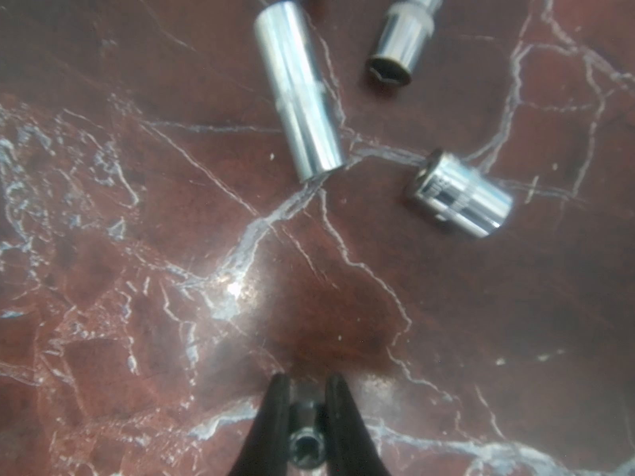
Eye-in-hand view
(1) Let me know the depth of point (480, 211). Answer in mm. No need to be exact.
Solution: 82 mm
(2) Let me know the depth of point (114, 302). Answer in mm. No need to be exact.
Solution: 105 mm
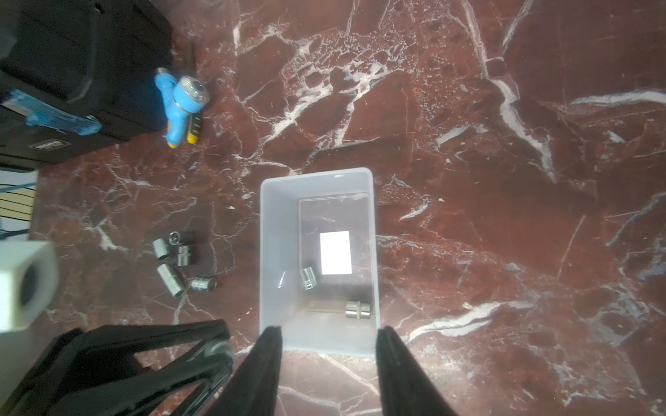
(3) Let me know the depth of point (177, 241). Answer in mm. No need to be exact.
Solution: 320 mm
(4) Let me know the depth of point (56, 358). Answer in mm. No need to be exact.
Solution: 140 mm
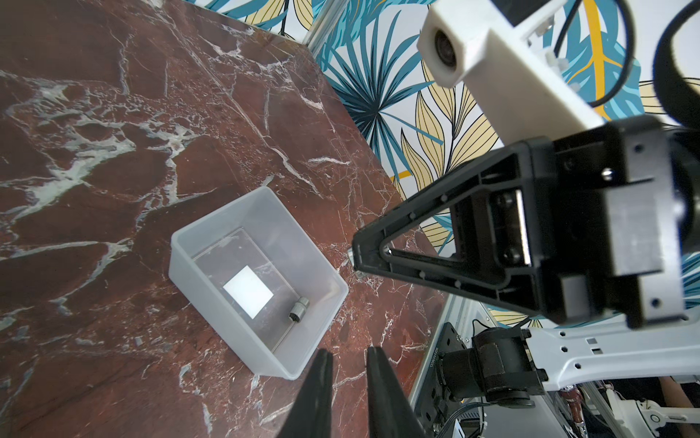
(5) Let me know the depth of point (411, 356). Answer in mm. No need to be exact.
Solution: 399 mm
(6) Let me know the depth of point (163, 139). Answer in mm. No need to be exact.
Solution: 289 mm
